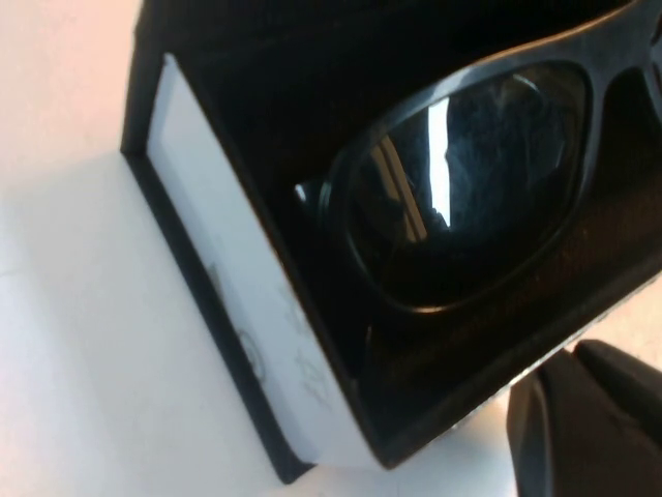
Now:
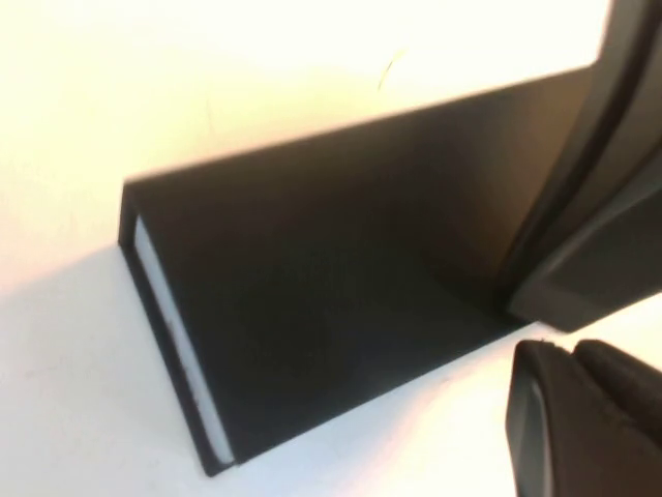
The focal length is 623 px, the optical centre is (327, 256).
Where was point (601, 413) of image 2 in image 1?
on the gripper
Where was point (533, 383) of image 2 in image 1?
on the gripper
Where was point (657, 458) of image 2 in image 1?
on the gripper
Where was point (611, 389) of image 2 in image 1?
on the gripper
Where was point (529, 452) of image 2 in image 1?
on the gripper
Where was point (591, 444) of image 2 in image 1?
on the gripper
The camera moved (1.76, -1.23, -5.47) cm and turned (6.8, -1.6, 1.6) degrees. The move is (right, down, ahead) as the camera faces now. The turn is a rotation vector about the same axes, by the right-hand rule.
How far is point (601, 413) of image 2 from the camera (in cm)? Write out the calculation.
In image 1: it moves with the camera, so can't triangulate
Depth ≈ 8.2 cm
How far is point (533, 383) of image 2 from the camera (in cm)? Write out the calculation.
In image 1: it moves with the camera, so can't triangulate
Depth ≈ 9.3 cm
